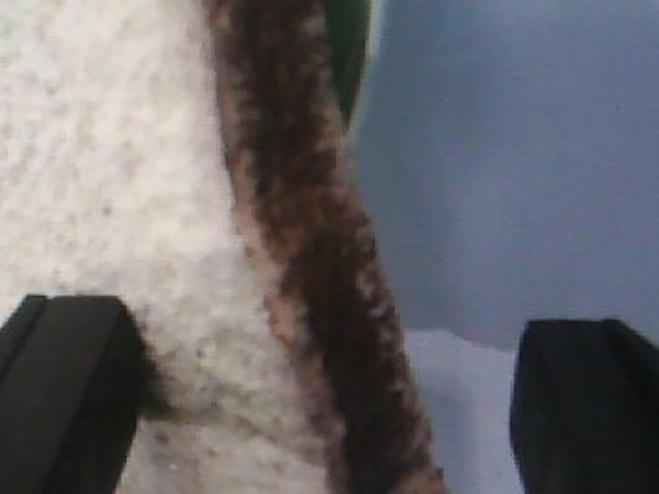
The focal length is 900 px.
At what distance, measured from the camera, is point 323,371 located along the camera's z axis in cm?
9.7

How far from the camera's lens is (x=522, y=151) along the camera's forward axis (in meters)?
0.117

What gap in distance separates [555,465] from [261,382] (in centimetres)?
3.2

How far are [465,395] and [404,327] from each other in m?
0.014

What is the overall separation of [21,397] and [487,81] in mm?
66

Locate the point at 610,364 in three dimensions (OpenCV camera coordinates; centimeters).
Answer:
(3.1, 1.3, 10.0)

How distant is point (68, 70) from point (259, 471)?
0.051 m

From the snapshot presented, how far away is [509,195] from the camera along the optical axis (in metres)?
0.122

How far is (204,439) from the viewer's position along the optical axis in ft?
0.366

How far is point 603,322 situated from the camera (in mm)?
106

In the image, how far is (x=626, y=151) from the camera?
0.360 feet

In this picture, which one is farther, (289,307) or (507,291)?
(507,291)

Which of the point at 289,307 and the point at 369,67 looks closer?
the point at 289,307

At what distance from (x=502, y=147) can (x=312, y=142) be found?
3.5 cm

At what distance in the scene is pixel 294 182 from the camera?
92 mm

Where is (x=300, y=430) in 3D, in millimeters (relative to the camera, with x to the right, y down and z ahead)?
(-3, 20, 100)

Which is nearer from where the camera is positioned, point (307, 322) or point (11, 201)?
point (307, 322)

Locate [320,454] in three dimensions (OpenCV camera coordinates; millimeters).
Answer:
(-1, 22, 99)

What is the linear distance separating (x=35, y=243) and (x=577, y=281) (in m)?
0.072

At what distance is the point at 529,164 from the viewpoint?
0.386ft

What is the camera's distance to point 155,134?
0.096 meters
